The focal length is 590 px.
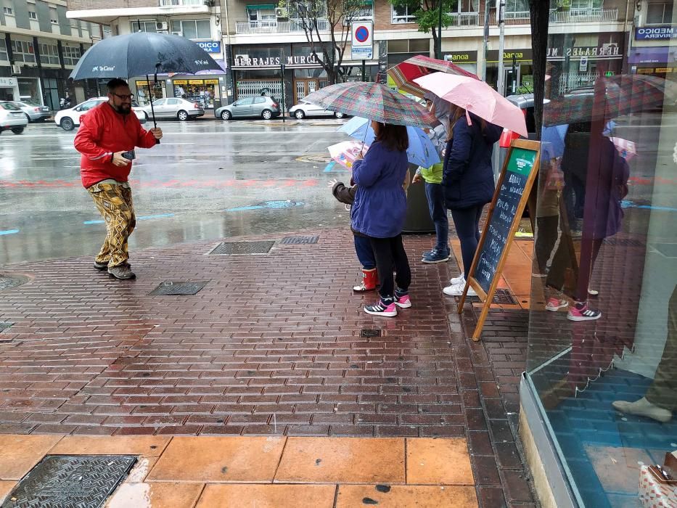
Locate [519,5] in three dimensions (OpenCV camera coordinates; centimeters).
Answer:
(638, -878, 2091)

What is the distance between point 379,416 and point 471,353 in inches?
43.3

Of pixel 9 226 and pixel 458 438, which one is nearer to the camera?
pixel 458 438

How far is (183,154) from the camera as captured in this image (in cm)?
1797

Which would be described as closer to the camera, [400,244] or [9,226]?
[400,244]

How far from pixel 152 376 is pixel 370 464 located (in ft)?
5.90

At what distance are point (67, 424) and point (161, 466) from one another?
0.83 metres

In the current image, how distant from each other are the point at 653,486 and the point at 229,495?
181cm

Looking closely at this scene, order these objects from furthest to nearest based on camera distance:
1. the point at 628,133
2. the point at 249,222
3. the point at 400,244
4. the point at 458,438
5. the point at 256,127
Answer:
the point at 256,127, the point at 249,222, the point at 400,244, the point at 458,438, the point at 628,133

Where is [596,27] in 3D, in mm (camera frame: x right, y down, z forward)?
(1124, -989, 2582)

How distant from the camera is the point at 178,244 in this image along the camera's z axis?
7.86 meters

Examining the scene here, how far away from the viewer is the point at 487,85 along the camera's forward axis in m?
4.42

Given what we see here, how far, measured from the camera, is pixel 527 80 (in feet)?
105

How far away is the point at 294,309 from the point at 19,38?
168 ft

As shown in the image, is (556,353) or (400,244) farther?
(400,244)

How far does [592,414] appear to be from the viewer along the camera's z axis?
8.63ft

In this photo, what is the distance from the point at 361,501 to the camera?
2744 mm

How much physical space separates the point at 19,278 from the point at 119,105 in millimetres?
2244

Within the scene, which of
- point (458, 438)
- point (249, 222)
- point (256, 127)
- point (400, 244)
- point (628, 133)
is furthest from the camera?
point (256, 127)

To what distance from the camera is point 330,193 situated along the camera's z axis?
11.5 m

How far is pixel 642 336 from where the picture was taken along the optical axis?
2867 millimetres

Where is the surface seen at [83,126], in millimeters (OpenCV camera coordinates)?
(-2529, -1261, 5859)

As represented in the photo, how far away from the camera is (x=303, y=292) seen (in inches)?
224
